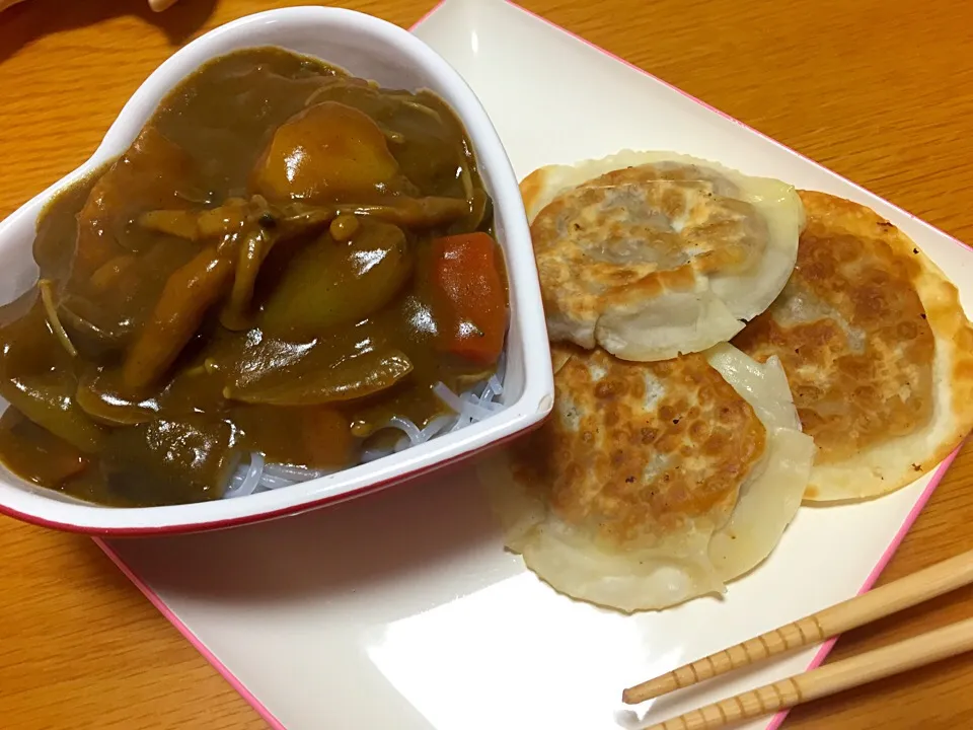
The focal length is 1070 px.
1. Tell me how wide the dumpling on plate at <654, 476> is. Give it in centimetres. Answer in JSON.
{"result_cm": 8.8}
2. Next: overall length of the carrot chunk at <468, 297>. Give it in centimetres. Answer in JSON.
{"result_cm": 3.1}
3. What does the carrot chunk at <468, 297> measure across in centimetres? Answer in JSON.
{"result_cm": 1.8}
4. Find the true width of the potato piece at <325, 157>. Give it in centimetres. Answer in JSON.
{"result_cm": 3.2}
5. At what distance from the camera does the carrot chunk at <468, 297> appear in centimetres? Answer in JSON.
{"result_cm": 25.6}
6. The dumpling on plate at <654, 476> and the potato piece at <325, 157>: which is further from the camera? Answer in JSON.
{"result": "dumpling on plate"}
